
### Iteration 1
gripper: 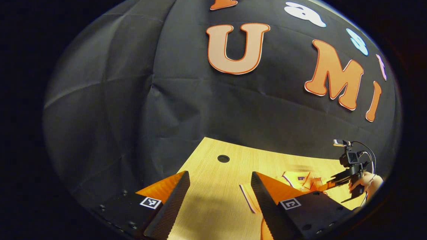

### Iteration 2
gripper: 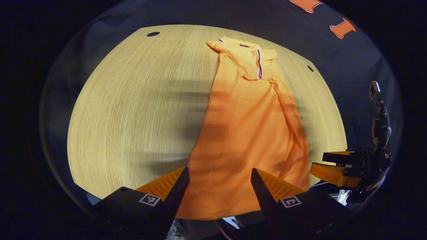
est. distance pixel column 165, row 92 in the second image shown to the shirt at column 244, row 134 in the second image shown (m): 0.201

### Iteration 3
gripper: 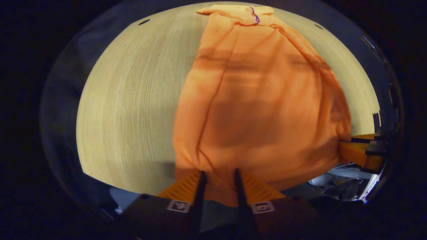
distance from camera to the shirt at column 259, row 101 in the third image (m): 0.137
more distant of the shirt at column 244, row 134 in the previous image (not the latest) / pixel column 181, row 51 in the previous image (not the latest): pixel column 181, row 51 in the previous image (not the latest)
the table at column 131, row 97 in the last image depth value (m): 0.163
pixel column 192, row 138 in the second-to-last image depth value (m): 0.228
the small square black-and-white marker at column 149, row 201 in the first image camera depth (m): 0.061
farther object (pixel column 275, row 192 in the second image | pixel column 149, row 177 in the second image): pixel column 149, row 177 in the second image
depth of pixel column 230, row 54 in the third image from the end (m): 0.451
